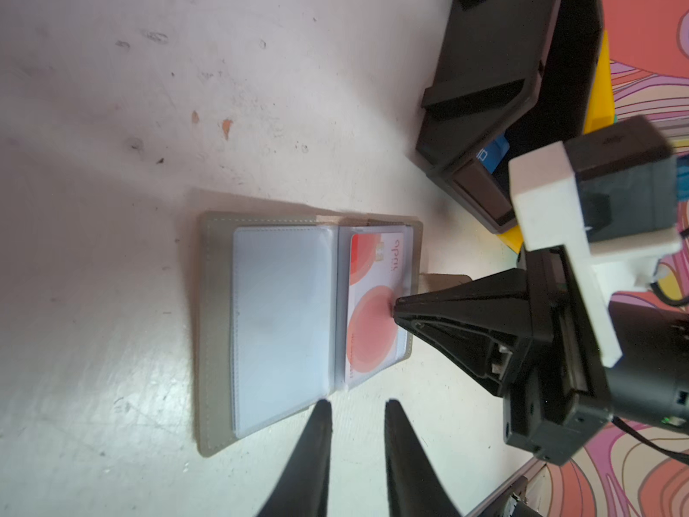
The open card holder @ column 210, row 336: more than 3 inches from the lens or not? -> yes
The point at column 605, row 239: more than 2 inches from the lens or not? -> yes
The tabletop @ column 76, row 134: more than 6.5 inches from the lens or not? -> no
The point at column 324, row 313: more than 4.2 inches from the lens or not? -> yes
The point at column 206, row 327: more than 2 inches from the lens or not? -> yes
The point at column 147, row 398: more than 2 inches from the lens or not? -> yes
